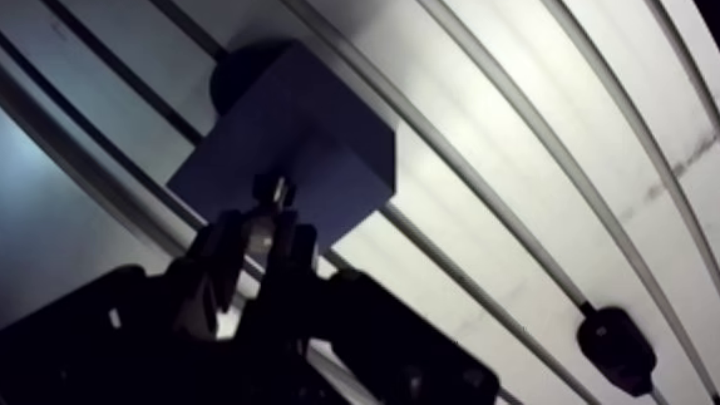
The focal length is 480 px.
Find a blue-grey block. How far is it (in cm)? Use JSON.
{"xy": [300, 131], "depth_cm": 19.3}
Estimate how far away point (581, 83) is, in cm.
23.9
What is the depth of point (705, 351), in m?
0.326
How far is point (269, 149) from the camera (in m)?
0.198
